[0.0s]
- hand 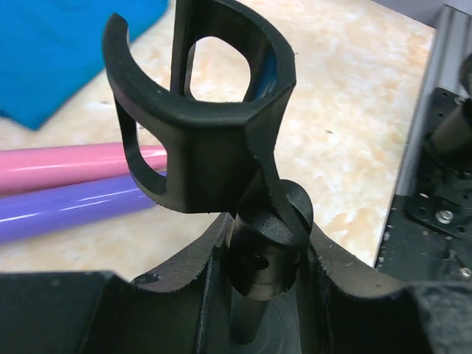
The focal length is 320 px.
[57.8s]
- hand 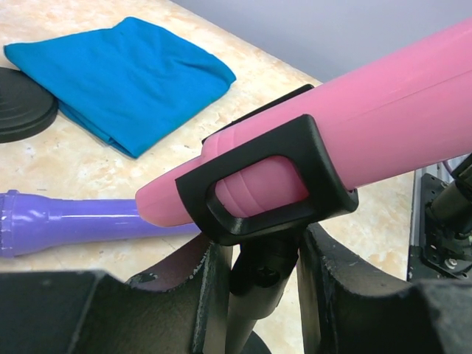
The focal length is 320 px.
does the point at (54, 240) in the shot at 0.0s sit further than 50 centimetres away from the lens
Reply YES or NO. NO
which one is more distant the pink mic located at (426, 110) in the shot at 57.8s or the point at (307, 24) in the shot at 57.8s The point at (307, 24) in the shot at 57.8s
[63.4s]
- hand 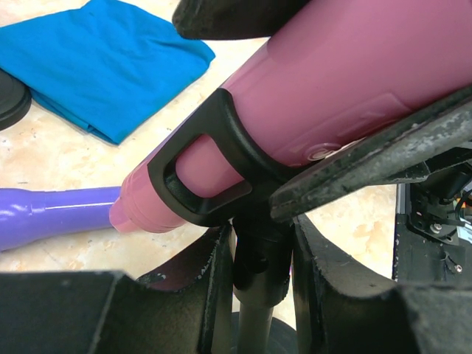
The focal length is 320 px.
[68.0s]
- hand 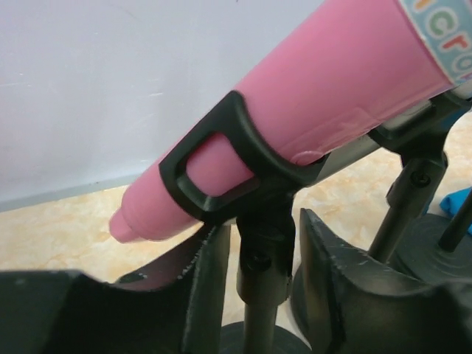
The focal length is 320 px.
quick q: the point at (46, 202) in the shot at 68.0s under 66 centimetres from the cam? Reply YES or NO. YES
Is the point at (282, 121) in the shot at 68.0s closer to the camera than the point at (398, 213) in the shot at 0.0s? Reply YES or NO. YES
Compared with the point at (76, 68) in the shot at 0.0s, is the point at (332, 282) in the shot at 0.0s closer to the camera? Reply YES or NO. YES
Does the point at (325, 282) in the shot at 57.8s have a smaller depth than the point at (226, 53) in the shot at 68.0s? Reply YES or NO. YES
